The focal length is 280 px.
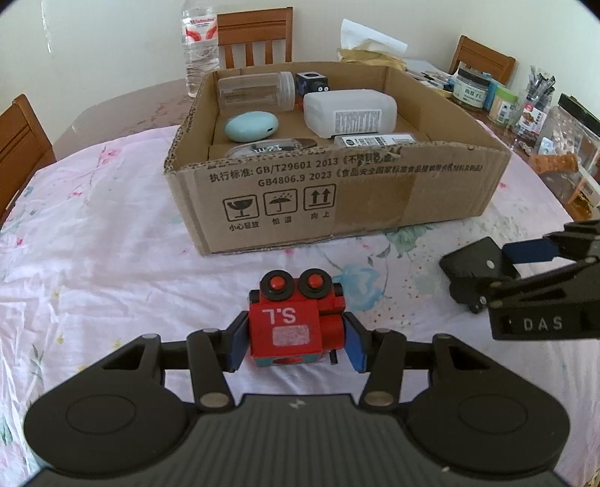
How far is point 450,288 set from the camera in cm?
17.3

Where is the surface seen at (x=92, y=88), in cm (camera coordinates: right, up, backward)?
(-94.4, 75.3, -86.4)

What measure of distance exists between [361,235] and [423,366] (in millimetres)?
128

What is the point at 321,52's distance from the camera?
1049 mm

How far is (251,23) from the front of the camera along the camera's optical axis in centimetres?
84.5

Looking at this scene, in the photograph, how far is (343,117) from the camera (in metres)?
0.242

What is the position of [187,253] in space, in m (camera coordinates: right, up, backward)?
(-0.081, -0.001, -0.197)

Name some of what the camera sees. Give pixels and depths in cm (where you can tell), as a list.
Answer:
- clear jar (256,90)
- black box (472,272)
- cardboard box (337,194): 17.1 cm
- teal case (251,127): 25.0 cm
- white bottle (348,112): 24.0 cm
- water bottle (200,41)

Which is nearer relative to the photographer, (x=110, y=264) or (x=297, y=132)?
(x=110, y=264)

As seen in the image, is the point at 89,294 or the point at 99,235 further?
the point at 99,235

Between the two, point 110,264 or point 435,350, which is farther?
point 110,264

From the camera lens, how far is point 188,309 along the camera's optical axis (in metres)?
0.169

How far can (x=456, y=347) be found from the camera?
3.20 inches

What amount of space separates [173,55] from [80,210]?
1090 mm

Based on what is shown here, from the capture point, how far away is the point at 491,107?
1.332 ft

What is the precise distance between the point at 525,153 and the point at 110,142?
66.3cm

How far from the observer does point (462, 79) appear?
0.402 m

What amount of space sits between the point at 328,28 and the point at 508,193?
1175mm
